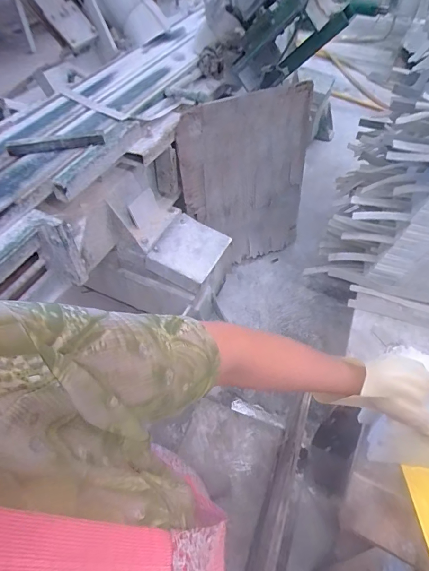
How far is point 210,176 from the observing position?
1.52 metres

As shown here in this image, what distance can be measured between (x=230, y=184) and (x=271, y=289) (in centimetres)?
52.1

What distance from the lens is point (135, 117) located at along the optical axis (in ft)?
3.99

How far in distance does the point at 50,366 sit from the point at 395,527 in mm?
499

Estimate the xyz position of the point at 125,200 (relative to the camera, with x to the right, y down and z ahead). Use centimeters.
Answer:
(-31.8, -30.4, 132.5)

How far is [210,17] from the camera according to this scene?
1.55m

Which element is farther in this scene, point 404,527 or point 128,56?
point 128,56

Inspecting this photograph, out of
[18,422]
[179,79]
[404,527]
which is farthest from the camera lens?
[179,79]

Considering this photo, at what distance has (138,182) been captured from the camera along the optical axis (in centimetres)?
132.9

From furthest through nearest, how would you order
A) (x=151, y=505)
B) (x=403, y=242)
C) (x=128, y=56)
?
(x=128, y=56) > (x=403, y=242) > (x=151, y=505)

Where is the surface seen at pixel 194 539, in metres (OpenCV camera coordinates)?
(-0.013, 0.169, 0.248)

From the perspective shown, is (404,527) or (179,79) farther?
(179,79)

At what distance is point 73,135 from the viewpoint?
1048 mm

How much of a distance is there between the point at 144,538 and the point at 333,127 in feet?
9.33

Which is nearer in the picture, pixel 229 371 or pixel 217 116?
pixel 229 371

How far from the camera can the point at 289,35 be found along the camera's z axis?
126.1 centimetres

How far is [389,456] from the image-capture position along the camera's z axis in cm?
50.9

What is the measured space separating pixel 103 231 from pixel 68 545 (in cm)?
114.5

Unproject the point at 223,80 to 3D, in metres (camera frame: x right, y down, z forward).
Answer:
(0.036, -0.854, 1.548)

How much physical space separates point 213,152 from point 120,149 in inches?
16.84

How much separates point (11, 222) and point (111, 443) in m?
0.81

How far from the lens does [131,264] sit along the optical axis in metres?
1.35

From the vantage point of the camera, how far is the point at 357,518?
470mm
